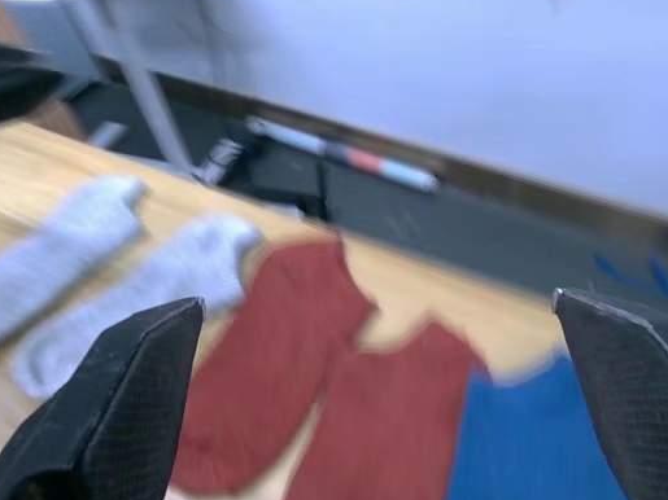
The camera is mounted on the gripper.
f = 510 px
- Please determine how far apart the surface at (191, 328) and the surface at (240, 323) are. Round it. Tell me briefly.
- It's about 23 centimetres.
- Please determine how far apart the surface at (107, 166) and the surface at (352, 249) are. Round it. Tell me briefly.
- It's about 26 centimetres.
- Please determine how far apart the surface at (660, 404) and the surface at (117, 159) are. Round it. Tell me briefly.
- It's about 48 centimetres.
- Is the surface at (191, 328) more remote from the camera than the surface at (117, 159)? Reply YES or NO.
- NO
